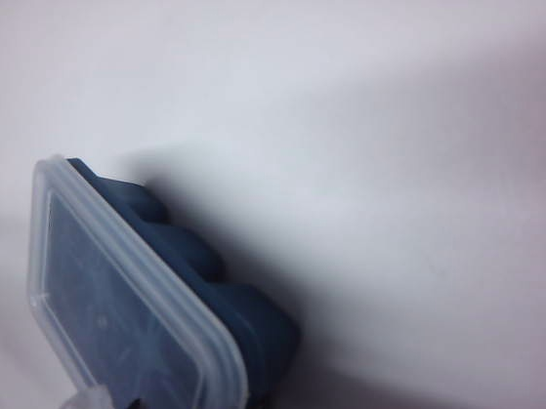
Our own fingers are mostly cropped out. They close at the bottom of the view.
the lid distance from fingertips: 4.0 cm
